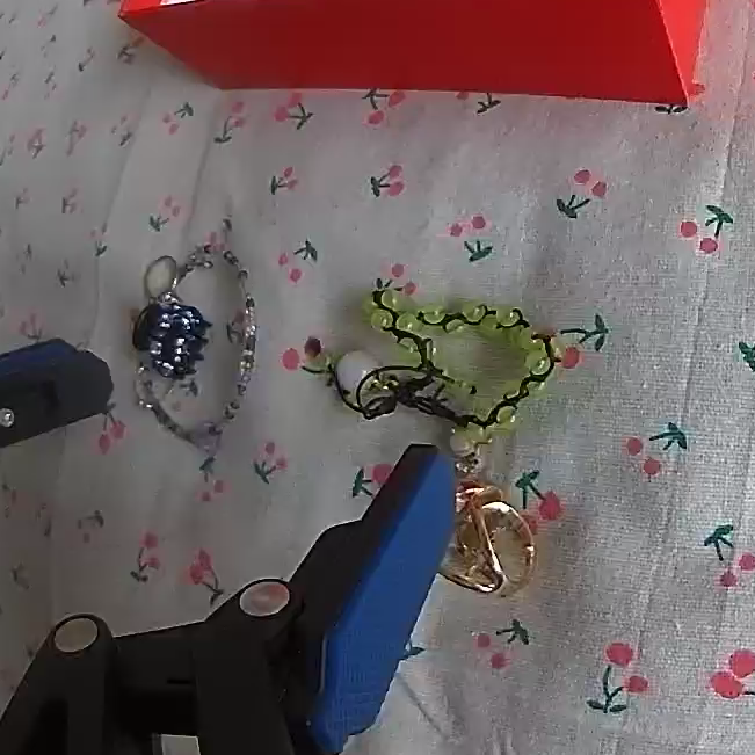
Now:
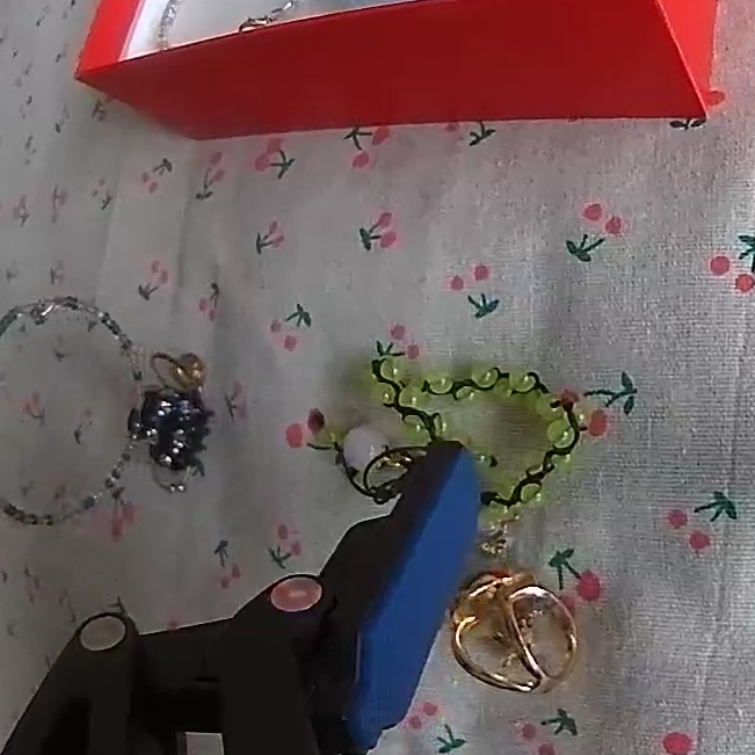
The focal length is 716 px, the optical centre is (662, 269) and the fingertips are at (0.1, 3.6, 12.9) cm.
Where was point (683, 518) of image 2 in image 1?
[639, 446]
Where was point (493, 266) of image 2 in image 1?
[489, 217]
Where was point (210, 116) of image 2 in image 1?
[241, 66]
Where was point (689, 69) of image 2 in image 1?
[677, 62]
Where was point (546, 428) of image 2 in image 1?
[525, 358]
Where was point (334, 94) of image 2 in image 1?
[363, 55]
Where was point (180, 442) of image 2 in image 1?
[179, 351]
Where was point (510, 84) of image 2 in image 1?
[521, 61]
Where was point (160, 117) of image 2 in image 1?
[192, 63]
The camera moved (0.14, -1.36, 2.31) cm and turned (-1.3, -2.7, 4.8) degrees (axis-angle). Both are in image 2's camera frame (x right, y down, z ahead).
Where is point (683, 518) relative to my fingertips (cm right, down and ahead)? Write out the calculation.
Match in image 1: (639, 446)
Lens distortion: too large to triangulate
Depth ≈ 14.0 cm
Right of the camera ≈ 0.4 cm
Down from the camera ≈ 5.1 cm
From the fingertips = (right, down, depth) - fingertips = (0.4, 5.1, 14.0) - (0.1, 3.6, 12.9) = (0.3, 1.5, 1.1) cm
If I closed now, would that point be between the fingertips? maybe
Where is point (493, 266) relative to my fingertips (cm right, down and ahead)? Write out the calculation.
Match in image 1: (489, 217)
Lens distortion: small
Corrected for the turn = (489, 217) rotated by (1.3, 2.7, -4.8) degrees = (520, 214)
Shift in y = 214 - 266 = -52 px
Pixels from centre = 214 - 269 = -55 px
Depth = (focal length · move down - pixels from centre · move ahead) / shift = (716 · (-1.36) - (-55) · 2.31) / (-52) = (-973.76 - (-127.05)) / (-52) = -846.71 / (-52) = 16.3 cm
Right of the camera = (x - centre x) · depth / focal length = (493 - 662) · 16.3 / 716 = -3.8 cm
Down from the camera = (y - centre y) · depth / focal length = (266 - 269) · 16.3 / 716 = -0.1 cm
From the fingertips = (right, down, depth) - fingertips = (-3.8, -0.1, 16.3) - (0.1, 3.6, 12.9) = (-3.9, -3.7, 3.4) cm
If I closed now, would that point be between the fingertips? no
